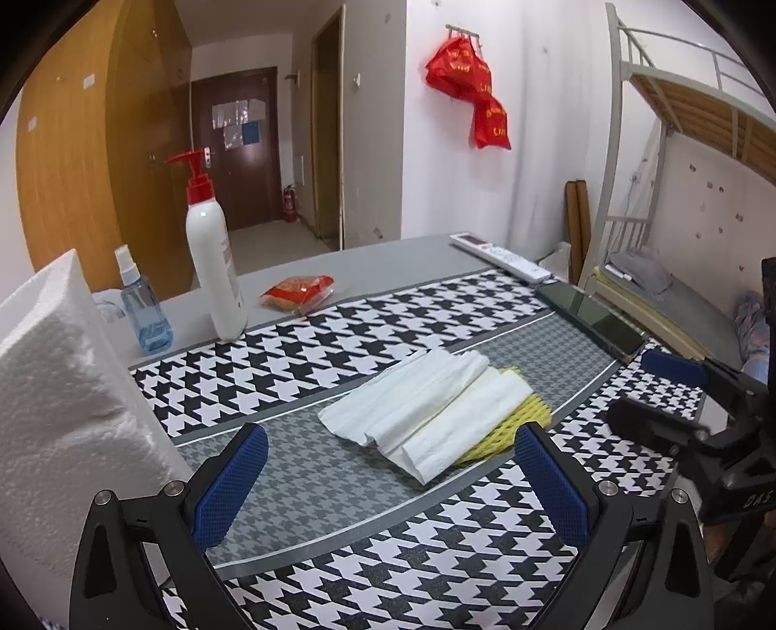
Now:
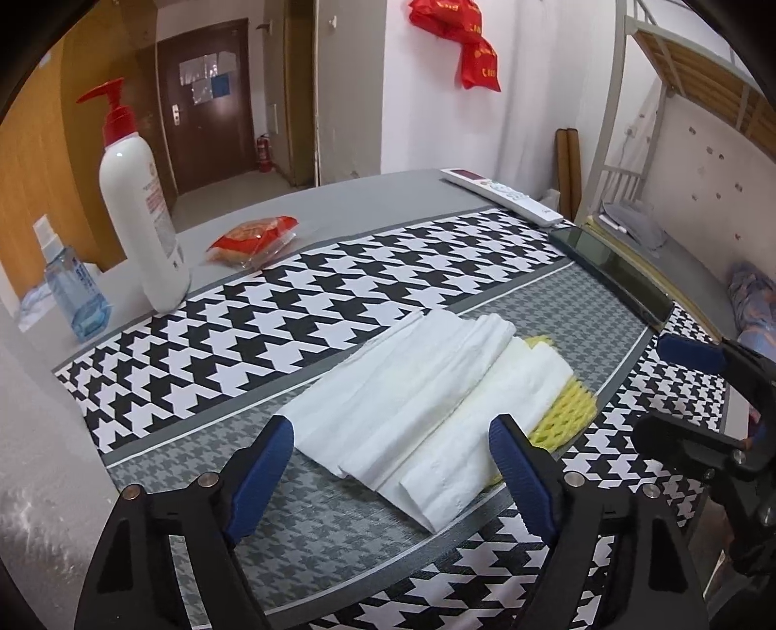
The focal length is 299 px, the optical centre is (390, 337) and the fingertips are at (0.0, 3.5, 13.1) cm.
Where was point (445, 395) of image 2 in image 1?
[433, 399]
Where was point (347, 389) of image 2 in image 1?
[370, 398]
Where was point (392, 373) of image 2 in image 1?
[400, 388]
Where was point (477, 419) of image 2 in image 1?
[455, 415]
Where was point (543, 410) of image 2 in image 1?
[504, 414]
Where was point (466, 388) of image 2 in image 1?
[449, 396]
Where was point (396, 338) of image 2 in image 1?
[406, 367]
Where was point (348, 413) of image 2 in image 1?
[370, 412]
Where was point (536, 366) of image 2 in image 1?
[502, 385]
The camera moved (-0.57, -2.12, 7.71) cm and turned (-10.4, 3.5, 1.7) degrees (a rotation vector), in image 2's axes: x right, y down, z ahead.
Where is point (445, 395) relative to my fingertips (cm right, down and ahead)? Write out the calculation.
In image 1: (433, 399)
Lens distortion: small
With the camera's turn undone = (433, 399) rotated by (10.4, -3.5, -1.7) degrees = (415, 343)
Parallax in y = 343 - 395 = -52 px
Pixels from centre = 343 - 337 = 6 px
Depth = (focal length · move down - pixels from centre · move ahead) / parallax = (299 · (-2.12) - 6 · 7.71) / (-52) = (-633.88 - 46.26) / (-52) = -680.14 / (-52) = 13.1 cm
Right of the camera = (x - centre x) · depth / focal length = (445 - 390) · 13.1 / 299 = 2.4 cm
Down from the camera = (y - centre y) · depth / focal length = (395 - 337) · 13.1 / 299 = 2.5 cm
Offset = (right, down, depth) - fingertips = (2.4, 2.5, 13.1) - (0.0, 3.5, 13.1) = (2.4, -1.0, 0.0) cm
If I closed now, would that point be between the fingertips? maybe
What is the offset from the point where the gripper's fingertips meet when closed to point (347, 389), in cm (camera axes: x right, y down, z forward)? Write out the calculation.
In image 1: (370, 398)
Lens distortion: small
With the camera's turn undone = (370, 398) rotated by (10.4, -3.5, -1.7) degrees = (353, 344)
Parallax in y = 344 - 389 = -45 px
Pixels from centre = 344 - 337 = 7 px
Depth = (focal length · move down - pixels from centre · move ahead) / parallax = (299 · (-2.12) - 7 · 7.71) / (-45) = (-633.88 - 53.97) / (-45) = -687.85 / (-45) = 15.3 cm
Right of the camera = (x - centre x) · depth / focal length = (347 - 390) · 15.3 / 299 = -2.2 cm
Down from the camera = (y - centre y) · depth / focal length = (389 - 337) · 15.3 / 299 = 2.7 cm
Offset = (right, down, depth) - fingertips = (-2.2, 2.7, 15.3) - (0.0, 3.5, 13.1) = (-2.2, -0.8, 2.2) cm
If I closed now, would that point be between the fingertips? no
